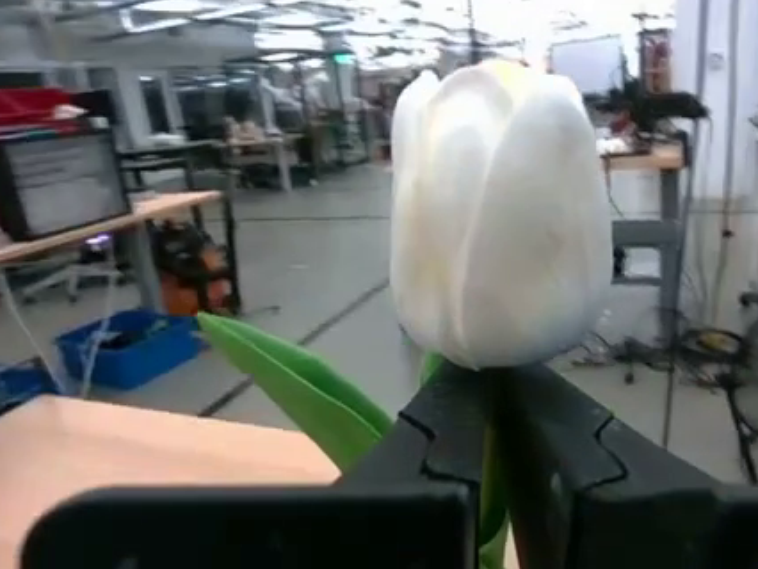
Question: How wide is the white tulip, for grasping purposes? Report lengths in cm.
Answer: Approx. 3.4 centimetres

